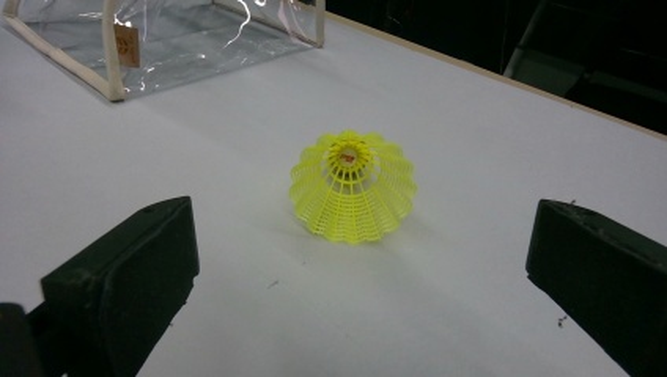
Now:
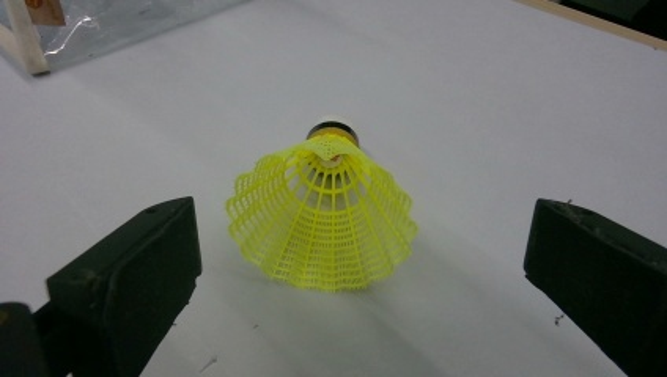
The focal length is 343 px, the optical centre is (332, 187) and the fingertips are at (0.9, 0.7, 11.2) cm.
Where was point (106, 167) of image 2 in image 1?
[175, 163]
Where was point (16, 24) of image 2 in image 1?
[110, 64]
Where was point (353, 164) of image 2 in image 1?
[365, 162]
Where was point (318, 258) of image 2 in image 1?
[344, 224]
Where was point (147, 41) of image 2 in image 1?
[195, 83]
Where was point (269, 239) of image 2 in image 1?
[311, 207]
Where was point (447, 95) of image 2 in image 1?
[428, 127]
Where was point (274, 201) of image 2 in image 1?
[314, 181]
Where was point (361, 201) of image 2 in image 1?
[372, 186]
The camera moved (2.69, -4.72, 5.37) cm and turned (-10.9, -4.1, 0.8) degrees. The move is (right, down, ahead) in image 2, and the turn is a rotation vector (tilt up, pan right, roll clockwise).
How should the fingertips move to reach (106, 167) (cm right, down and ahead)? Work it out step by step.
Same point in image 1: (175, 163)
Lens distortion: small
Corrected for the turn = (175, 163) rotated by (10.9, 4.1, -0.8) degrees = (199, 100)
Shift in x = 199 - 106 = 93 px
Pixels from centre = 199 - 332 = -133 px
Depth = (focal length * move right - pixels from centre * move ahead) / shift = (343 * 2.69 - (-133) * 5.37) / 93 = (922.67 - (-714.21)) / 93 = 1636.88 / 93 = 17.6 cm
Right of the camera = (x - centre x) * depth / focal length = (106 - 332) * 17.6 / 343 = -11.6 cm
Down from the camera = (y - centre y) * depth / focal length = (167 - 187) * 17.6 / 343 = -1.0 cm
Offset = (right, down, depth) - fingertips = (-11.6, -1.0, 17.6) - (0.9, 0.7, 11.2) = (-12.5, -1.7, 6.4) cm
Between the fingers? no
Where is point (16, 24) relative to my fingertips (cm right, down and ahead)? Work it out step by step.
Same point in image 1: (110, 64)
Lens distortion: small
Corrected for the turn = (110, 64) rotated by (10.9, 4.1, -0.8) degrees = (123, -5)
Shift in x = 123 - 16 = 107 px
Pixels from centre = 123 - 332 = -209 px
Depth = (focal length * move right - pixels from centre * move ahead) / shift = (343 * 2.69 - (-209) * 5.37) / 107 = (922.67 - (-1122.33)) / 107 = 2045 / 107 = 19.1 cm
Right of the camera ~ -17.7 cm
Down from the camera ~ -9.2 cm
Offset = (right, down, depth) - fingertips = (-17.7, -9.2, 19.1) - (0.9, 0.7, 11.2) = (-18.6, -9.9, 7.9) cm
Between the fingers? no
